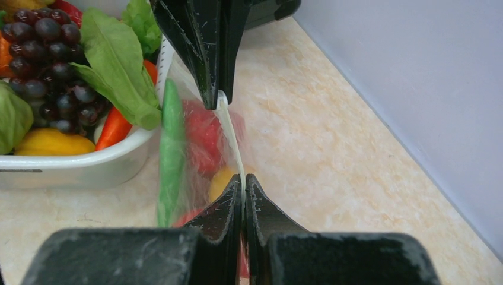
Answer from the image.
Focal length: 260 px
Operator: Does the long green pod @ [172, 151] fall inside the right half of the frame?
Robot: no
Operator: If the robot shifts sideways to the camera's right, does it go toward or away from the white basket @ [109, 174]?
Robot: away from
